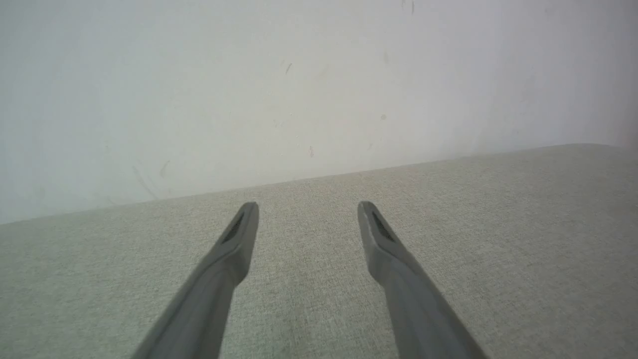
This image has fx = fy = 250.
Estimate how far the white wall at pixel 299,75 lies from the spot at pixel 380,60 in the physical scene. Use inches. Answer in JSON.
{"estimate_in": 5.0}

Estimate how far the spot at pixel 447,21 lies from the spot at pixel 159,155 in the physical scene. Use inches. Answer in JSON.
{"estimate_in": 19.0}

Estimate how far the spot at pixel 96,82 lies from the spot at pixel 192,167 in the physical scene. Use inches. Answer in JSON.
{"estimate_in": 6.2}

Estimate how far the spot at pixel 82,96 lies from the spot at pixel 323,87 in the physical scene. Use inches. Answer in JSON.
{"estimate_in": 12.4}

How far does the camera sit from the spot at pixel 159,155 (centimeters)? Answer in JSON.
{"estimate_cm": 35.4}

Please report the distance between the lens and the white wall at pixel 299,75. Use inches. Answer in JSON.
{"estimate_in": 13.8}

